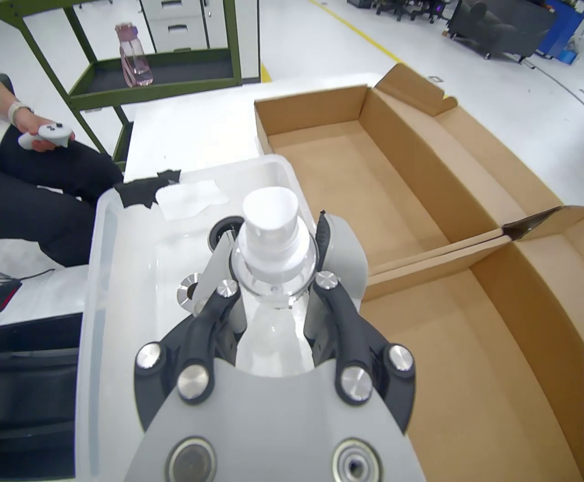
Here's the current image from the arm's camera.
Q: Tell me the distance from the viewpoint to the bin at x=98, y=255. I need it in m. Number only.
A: 0.181
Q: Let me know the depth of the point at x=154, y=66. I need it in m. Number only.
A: 0.916
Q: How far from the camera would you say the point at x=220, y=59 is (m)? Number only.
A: 0.948
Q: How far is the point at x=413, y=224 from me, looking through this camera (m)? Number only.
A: 0.303
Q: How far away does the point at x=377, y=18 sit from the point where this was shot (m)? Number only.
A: 2.503
